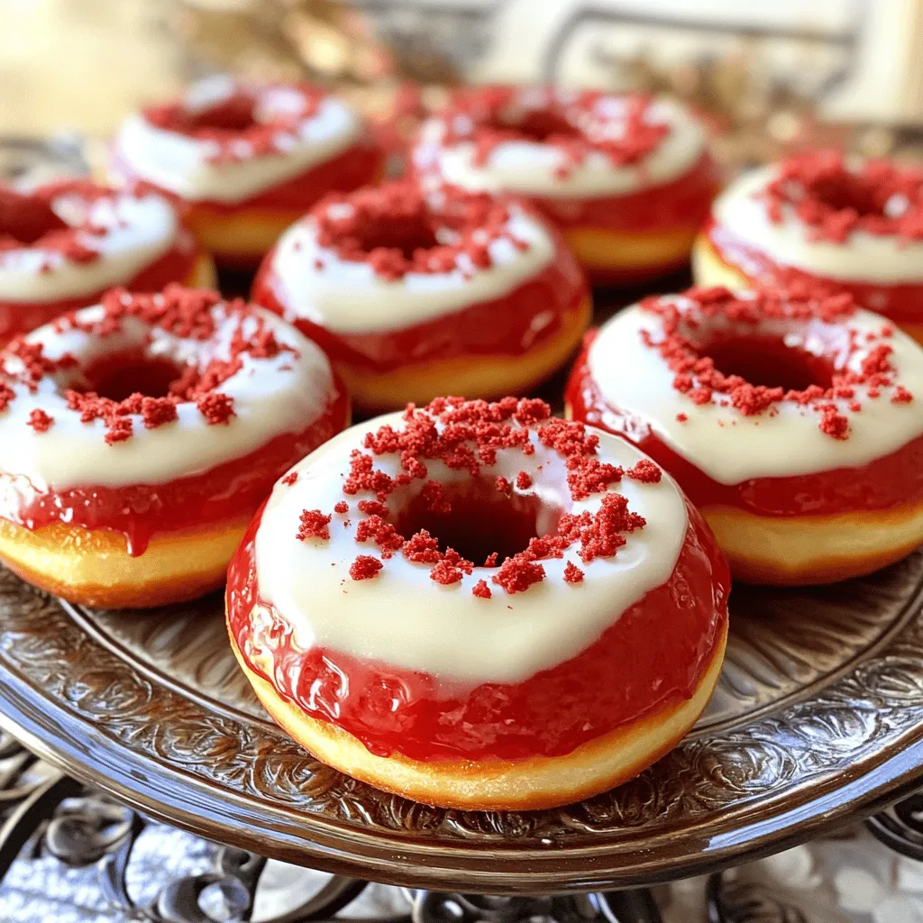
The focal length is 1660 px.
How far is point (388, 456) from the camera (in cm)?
32.4
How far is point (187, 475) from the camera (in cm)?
33.3
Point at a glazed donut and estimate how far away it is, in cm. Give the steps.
Position in the image: (481, 605)
Edges: (230, 582), (725, 626)
Size in the image = √((725 − 230)² + (626 − 582)²) = 497 px
Actual size ≈ 8.9 cm
Depth = focal length × actual size / size in the image = 1660 × 8.9 / 497 = 29.7 cm
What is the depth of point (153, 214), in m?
0.43
